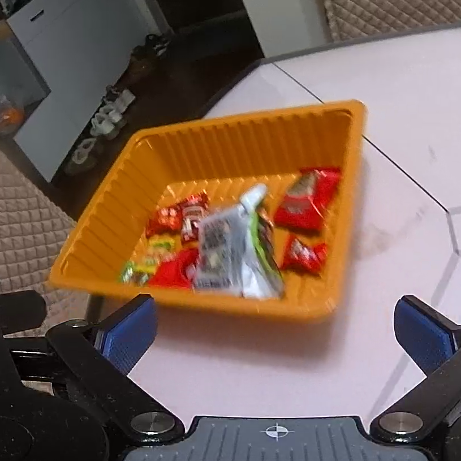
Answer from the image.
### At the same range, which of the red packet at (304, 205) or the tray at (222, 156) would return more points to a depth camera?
The tray

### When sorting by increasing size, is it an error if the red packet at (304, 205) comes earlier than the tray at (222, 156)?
No

